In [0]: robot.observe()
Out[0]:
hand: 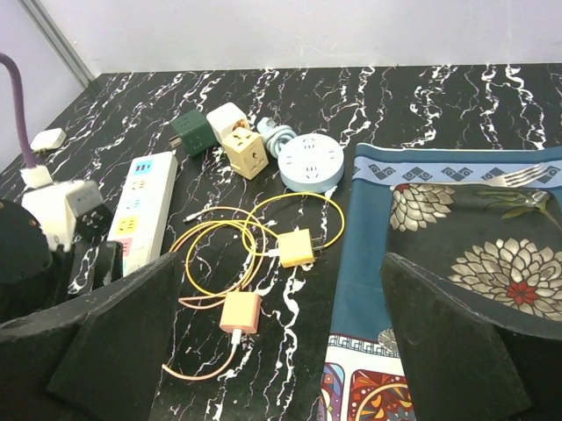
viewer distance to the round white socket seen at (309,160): 523 millimetres
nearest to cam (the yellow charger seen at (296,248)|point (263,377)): point (263,377)
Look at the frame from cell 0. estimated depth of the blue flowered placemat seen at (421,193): 459 millimetres
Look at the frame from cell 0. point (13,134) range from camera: 805 millimetres
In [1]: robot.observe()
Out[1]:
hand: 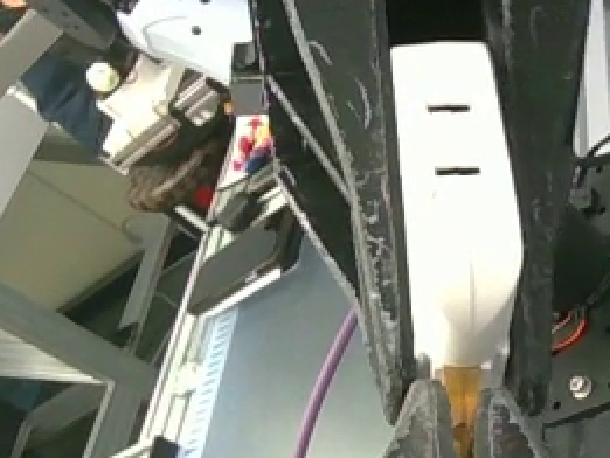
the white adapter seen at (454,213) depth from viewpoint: 134 millimetres
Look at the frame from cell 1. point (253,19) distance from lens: 199 millimetres
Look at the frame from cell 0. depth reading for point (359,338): 376 millimetres
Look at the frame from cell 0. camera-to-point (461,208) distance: 441 millimetres
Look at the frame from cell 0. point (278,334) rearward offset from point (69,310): 320 millimetres
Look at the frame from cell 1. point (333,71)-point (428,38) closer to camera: point (333,71)
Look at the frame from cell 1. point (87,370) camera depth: 2503 millimetres
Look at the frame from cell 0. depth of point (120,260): 321 millimetres
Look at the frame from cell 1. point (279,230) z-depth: 943 millimetres
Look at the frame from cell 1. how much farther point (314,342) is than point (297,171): 603 millimetres
